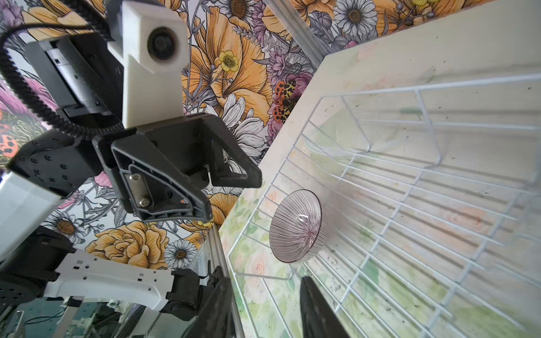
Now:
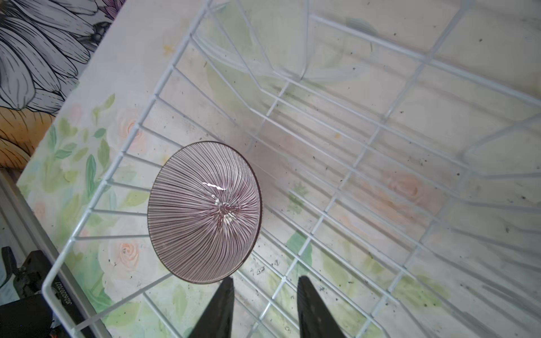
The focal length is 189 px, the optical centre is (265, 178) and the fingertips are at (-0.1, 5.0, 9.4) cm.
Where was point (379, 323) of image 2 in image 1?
out of view
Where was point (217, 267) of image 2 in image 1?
[296, 257]
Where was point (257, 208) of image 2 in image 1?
[323, 227]
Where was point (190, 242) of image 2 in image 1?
[289, 249]
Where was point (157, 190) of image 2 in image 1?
[275, 217]
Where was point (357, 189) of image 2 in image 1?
[417, 222]
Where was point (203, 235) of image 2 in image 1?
[297, 248]
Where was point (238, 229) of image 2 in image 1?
[313, 242]
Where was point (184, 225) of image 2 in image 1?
[287, 240]
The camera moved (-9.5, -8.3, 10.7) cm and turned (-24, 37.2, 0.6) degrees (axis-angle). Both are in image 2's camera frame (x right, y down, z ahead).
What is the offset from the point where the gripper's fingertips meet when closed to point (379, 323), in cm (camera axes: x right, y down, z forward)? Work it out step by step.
Match in image 1: out of view, so can't triangulate
Depth ≈ 18.9 cm
Right of the camera ≈ 11.5 cm
Down from the camera ≈ 13.5 cm
Offset = (right, down, depth) − fingertips = (11.5, 13.5, 18.9) − (-0.1, 5.0, 9.4) = (11.6, 8.5, 9.5) cm
Between the fingers? no
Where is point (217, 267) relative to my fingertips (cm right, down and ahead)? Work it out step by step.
Match in image 1: (296, 257)
Lens distortion: small
With the camera's turn undone = (296, 257) rotated by (24, -37.2, -0.6) degrees = (166, 175)
Shift in y = 175 − 267 = -92 px
Pixels from centre = 175 − 178 = -3 px
Depth = (focal length × move down − pixels from centre × move ahead) / shift = (189 × (-8.3) − (-3) × 10.7) / (-92) = (-1568.7 − (-32.1)) / (-92) = -1536.6 / (-92) = 16.7 cm
Right of the camera ≈ -4.2 cm
Down from the camera ≈ 7.3 cm
Offset = (right, down, depth) − fingertips = (-4.2, 7.3, 16.7) − (-0.1, 5.0, 9.4) = (-4.1, 2.3, 7.3) cm
Between the fingers? no
